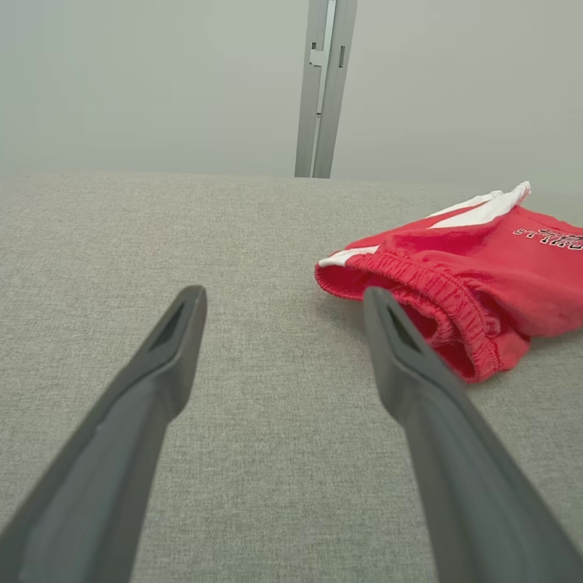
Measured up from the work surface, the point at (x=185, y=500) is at 0.0 in.
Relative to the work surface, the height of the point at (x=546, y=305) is 1.7 in.
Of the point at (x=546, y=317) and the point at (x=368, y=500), the point at (x=368, y=500) is lower.
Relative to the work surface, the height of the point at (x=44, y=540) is 5.7 in.
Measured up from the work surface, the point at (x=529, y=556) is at 5.7 in.
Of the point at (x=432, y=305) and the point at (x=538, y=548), the point at (x=538, y=548) is higher.
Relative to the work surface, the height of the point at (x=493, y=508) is 5.7 in.
